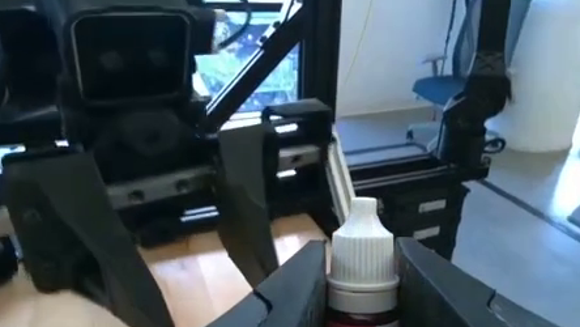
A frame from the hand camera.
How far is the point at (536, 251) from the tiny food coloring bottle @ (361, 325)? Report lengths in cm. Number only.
209

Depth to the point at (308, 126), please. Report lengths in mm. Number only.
245

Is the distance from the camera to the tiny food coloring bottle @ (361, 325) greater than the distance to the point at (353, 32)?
No

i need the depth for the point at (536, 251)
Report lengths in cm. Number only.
182

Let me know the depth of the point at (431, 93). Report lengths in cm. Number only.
291

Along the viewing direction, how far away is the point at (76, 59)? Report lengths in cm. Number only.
18

